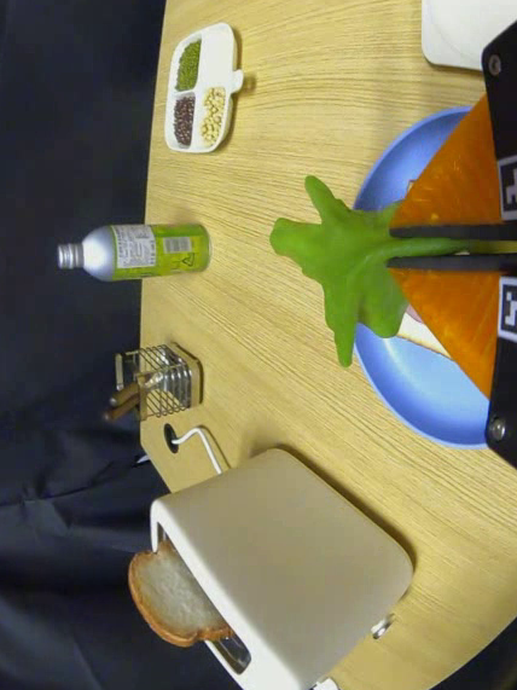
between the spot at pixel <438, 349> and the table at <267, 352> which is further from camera table at <267, 352>
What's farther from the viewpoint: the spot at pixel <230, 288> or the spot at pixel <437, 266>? spot at pixel <230, 288>
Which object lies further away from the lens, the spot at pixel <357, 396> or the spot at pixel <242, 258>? spot at pixel <242, 258>
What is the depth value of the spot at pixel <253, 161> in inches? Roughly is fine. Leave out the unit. 14
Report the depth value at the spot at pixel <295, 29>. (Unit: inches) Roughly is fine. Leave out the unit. 11
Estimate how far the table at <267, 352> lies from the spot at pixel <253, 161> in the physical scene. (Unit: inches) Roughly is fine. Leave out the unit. 8
